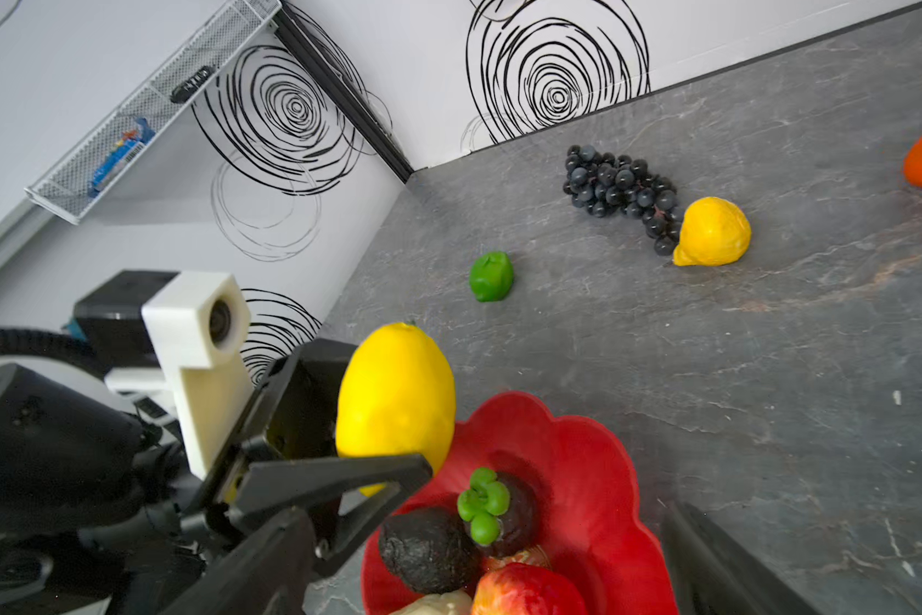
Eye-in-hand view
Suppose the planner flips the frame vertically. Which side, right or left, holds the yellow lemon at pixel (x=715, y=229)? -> Right
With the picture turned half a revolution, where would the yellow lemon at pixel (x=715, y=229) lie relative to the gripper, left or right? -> Left
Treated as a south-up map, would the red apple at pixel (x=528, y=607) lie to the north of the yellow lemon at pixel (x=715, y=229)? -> Yes
